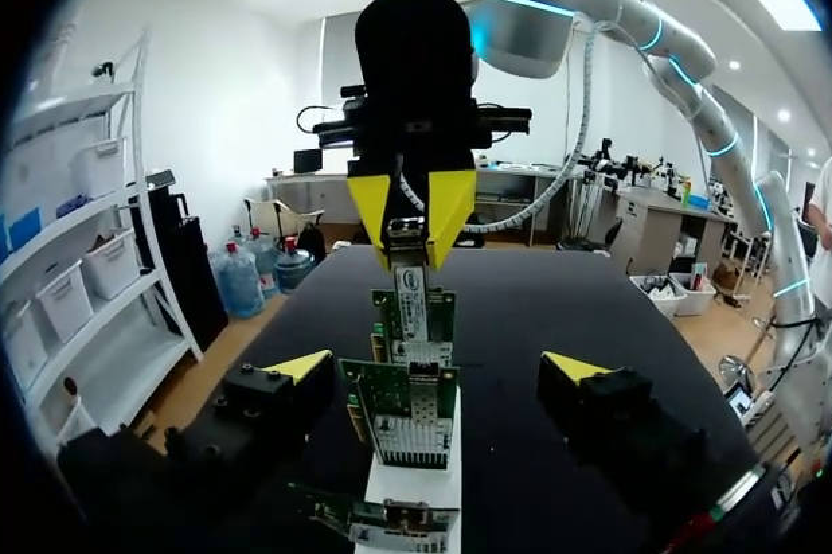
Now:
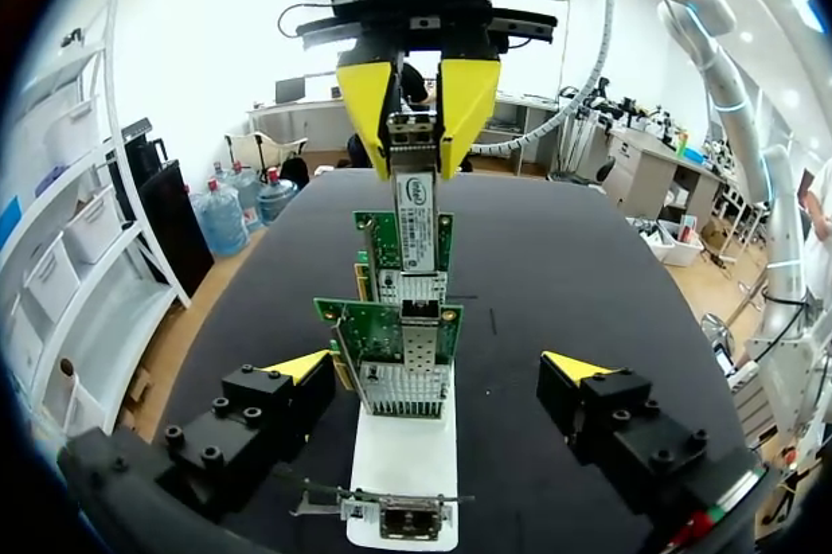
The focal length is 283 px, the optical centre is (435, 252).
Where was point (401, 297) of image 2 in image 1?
[409, 361]
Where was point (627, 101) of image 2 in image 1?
[629, 159]
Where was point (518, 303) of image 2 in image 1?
[523, 369]
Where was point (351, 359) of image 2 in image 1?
[367, 412]
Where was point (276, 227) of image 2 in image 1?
[296, 297]
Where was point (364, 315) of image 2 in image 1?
[380, 374]
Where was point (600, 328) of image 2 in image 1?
hidden
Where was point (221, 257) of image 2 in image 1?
[235, 318]
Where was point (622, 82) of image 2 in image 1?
[625, 140]
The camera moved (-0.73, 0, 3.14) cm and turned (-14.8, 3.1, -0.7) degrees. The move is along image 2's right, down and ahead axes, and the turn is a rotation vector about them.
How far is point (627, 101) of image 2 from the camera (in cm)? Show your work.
Match in image 1: (629, 159)
Lens distortion: too large to triangulate
Depth by eye ≈ 146.4 cm
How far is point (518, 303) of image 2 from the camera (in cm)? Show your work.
Match in image 1: (523, 369)
Lens distortion: too large to triangulate
Depth by eye ≈ 32.0 cm
